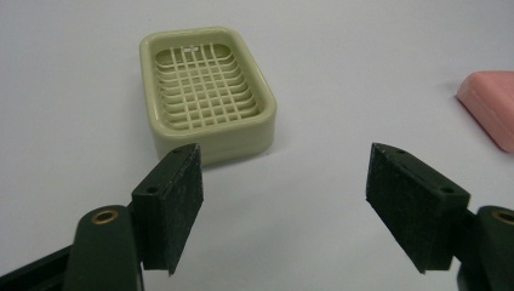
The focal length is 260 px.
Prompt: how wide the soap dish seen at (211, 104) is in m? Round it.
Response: I'd say 0.08 m.

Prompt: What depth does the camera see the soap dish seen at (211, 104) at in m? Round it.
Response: Depth: 0.20 m.

